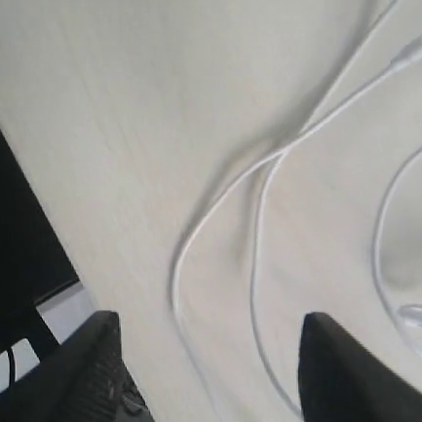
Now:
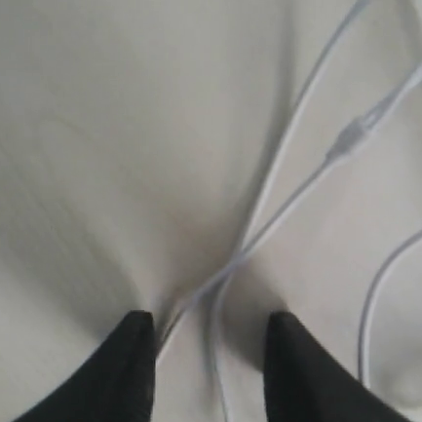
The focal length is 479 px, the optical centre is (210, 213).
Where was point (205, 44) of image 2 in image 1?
out of view
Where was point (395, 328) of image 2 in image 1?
[401, 222]
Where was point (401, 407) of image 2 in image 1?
[391, 287]
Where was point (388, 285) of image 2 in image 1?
[404, 185]
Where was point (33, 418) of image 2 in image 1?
on the gripper
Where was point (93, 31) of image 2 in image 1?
out of view
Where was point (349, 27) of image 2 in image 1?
out of view
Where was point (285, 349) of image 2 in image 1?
on the gripper
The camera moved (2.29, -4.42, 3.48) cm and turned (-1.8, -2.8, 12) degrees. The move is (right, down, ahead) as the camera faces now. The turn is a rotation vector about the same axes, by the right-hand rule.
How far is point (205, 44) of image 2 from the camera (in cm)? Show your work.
Same point in image 1: out of view, so can't triangulate
Estimated depth ≈ 10.4 cm
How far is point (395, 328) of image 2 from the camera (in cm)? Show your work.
Same point in image 1: (401, 222)
Lens distortion: small
With the camera's turn undone = (401, 222) rotated by (1.8, 2.8, -12) degrees = (425, 164)
Shift in y = 164 - 328 = -164 px
Pixels from centre = 164 - 213 = -49 px
Depth = (focal length * move down - pixels from centre * move ahead) / shift = (479 * (-4.42) - (-49) * 3.48) / (-164) = (-2117.18 - (-170.52)) / (-164) = -1946.66 / (-164) = 11.9 cm
